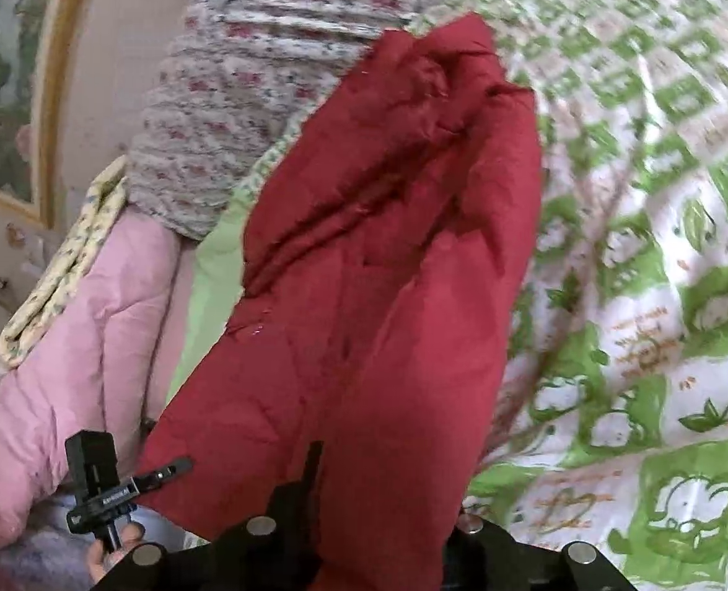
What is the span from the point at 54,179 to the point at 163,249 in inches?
32.49

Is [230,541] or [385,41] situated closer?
[230,541]

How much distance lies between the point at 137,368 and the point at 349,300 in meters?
0.72

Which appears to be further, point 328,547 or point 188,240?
point 188,240

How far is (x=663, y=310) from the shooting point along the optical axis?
12.5 cm

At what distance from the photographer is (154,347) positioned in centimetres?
86.6

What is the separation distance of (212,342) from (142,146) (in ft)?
1.71

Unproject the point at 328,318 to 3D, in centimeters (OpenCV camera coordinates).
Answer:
(-3.2, 2.1, 34.9)

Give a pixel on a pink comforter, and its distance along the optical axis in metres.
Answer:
(61, 351), 0.638 metres

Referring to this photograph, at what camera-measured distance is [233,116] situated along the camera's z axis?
2.237 ft

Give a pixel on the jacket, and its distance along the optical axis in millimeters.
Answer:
(390, 240), 318 millimeters

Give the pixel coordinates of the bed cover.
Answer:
[662,302]

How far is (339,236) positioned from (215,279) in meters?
0.68

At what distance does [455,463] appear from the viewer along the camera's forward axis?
0.09 metres

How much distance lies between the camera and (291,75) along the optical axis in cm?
60.5

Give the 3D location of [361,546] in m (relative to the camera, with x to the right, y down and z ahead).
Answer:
(0.000, 0.056, 0.072)

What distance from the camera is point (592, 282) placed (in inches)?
6.22

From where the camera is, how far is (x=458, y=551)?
0.238ft

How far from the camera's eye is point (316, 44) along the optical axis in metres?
0.55

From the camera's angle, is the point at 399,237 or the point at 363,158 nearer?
the point at 399,237
